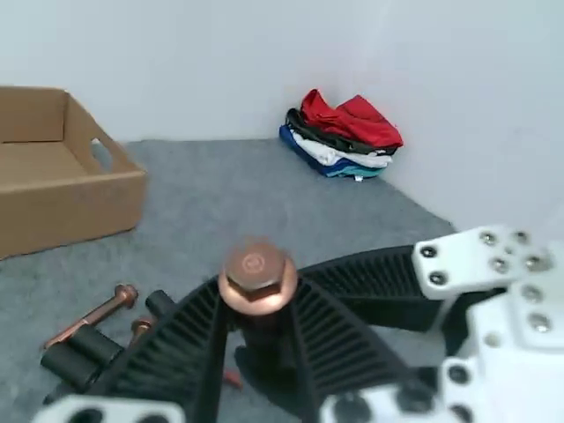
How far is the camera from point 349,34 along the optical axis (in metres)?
0.744

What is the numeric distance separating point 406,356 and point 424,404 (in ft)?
1.150

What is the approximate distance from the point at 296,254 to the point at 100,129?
25.4 centimetres

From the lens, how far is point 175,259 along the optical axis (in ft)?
1.285

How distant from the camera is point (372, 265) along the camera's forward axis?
0.149 metres

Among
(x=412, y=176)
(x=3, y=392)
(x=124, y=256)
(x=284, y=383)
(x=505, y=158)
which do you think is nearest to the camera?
(x=284, y=383)

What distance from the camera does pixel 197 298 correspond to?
112 millimetres

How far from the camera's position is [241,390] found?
0.989 ft

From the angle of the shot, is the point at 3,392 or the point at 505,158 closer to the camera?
the point at 3,392

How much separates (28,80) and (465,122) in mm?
622

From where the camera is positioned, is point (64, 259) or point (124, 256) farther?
point (124, 256)

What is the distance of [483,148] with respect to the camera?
0.642 m

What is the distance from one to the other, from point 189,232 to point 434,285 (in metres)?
0.340

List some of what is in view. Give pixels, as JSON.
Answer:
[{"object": "box", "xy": [53, 176]}]

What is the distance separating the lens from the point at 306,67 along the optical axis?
721mm

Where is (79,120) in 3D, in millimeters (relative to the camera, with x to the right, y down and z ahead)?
(-226, -103, 448)

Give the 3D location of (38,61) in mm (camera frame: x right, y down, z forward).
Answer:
(-269, -167, 441)

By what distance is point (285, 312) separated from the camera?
0.112 meters
